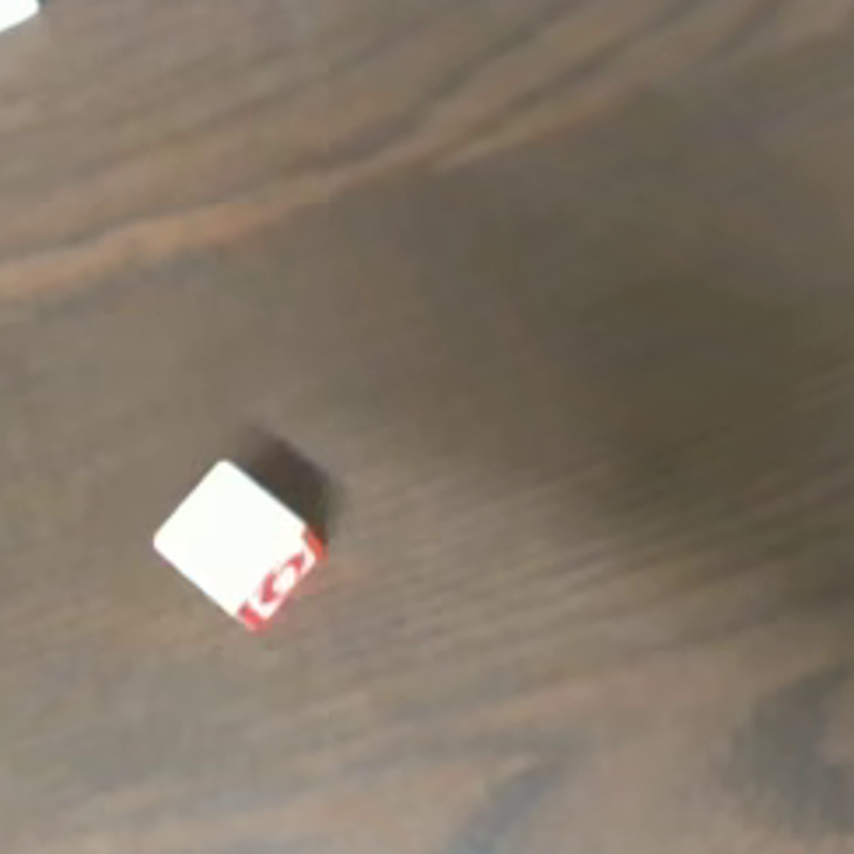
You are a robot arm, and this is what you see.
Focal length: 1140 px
the red-and-white block at (239, 544) width (real) (metres): 0.039
the red-and-white block at (239, 544) observed depth (metres): 0.298
